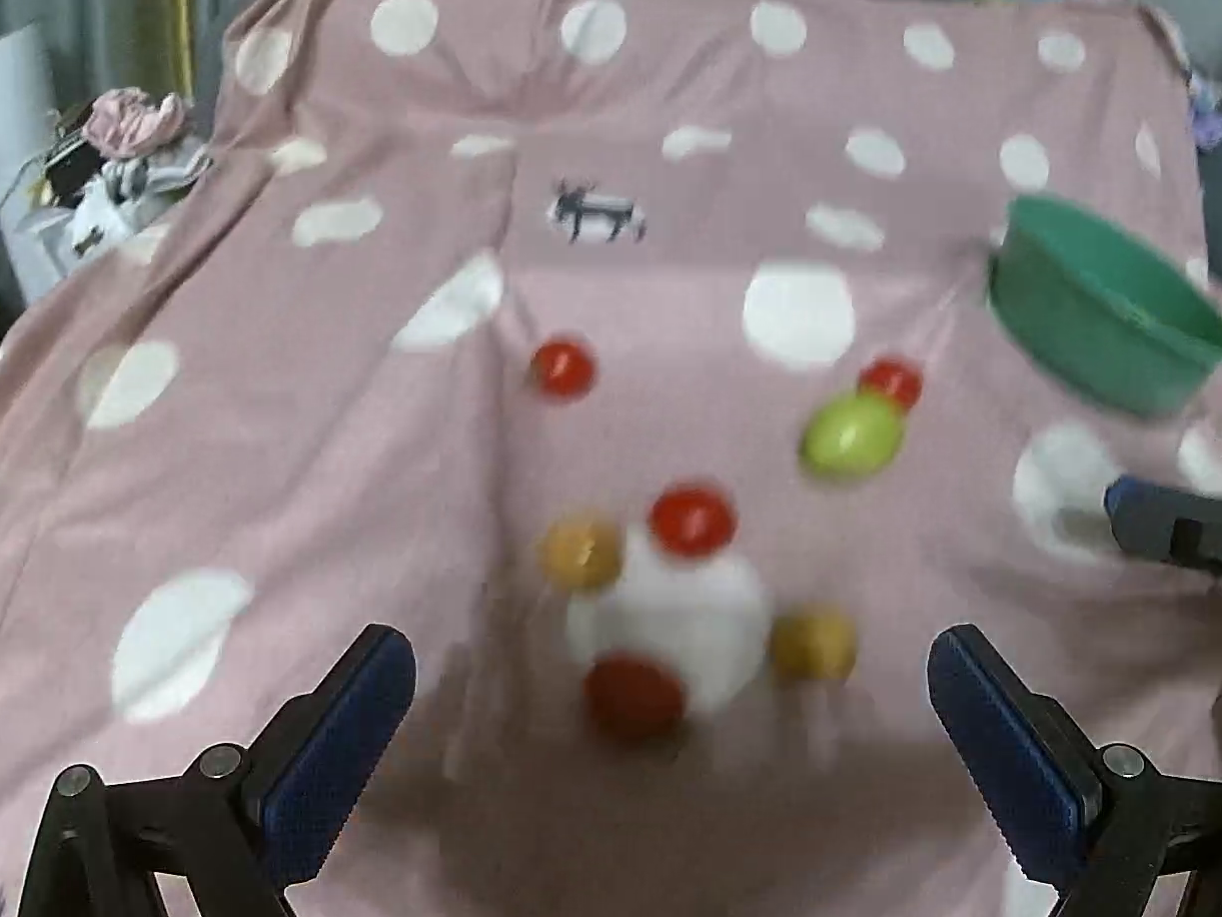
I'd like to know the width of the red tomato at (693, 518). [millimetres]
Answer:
About 27 millimetres
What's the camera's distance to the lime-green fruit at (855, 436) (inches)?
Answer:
About 9.5 inches
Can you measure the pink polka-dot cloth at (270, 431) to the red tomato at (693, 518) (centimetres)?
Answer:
About 18.7 centimetres
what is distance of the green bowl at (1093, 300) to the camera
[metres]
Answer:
About 0.291 metres
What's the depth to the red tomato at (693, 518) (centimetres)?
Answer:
About 20.6 centimetres
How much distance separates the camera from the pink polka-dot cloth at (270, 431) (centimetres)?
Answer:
About 22.9 centimetres
